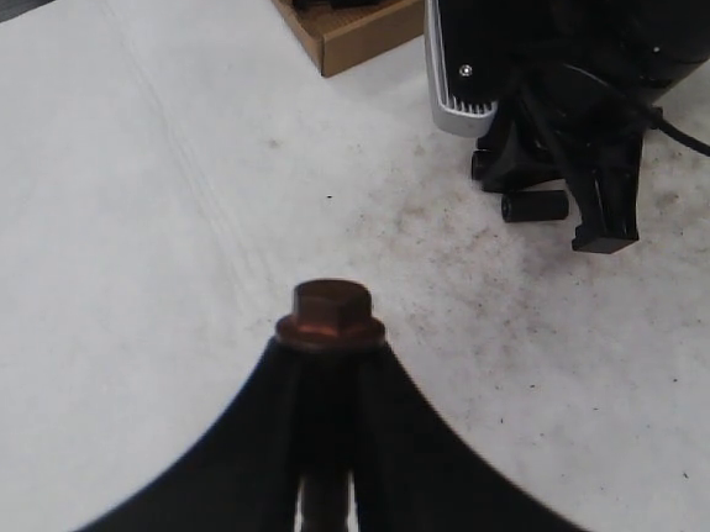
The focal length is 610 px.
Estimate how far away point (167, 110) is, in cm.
40.9
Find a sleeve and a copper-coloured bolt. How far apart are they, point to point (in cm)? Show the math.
Sleeve: pixel (536, 205), depth ≈ 35.2 cm
Copper-coloured bolt: pixel (330, 310), depth ≈ 10.5 cm
Gap in the image plane ≈ 12.6 cm
Depth gap = 35.2 - 10.5 = 24.7 cm
Total distance = √(gap in the image plane² + depth gap²) = √(12.6² + 24.7²) = 27.7 cm
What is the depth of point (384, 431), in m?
0.082
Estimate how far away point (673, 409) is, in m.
0.315
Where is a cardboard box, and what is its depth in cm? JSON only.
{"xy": [353, 47], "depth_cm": 40.0}
